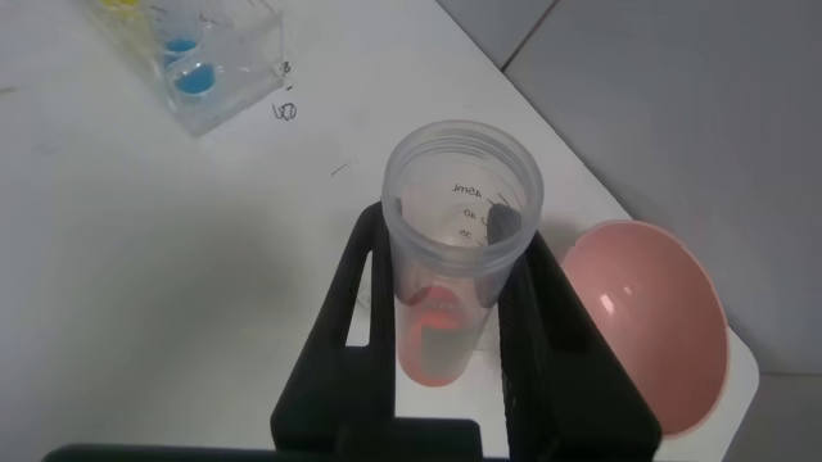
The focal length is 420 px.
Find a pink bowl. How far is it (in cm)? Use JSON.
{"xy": [655, 321], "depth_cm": 33.9}
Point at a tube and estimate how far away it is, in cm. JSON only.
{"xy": [452, 268], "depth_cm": 9.3}
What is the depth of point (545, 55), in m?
0.36
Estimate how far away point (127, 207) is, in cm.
27.9
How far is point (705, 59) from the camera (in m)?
0.28
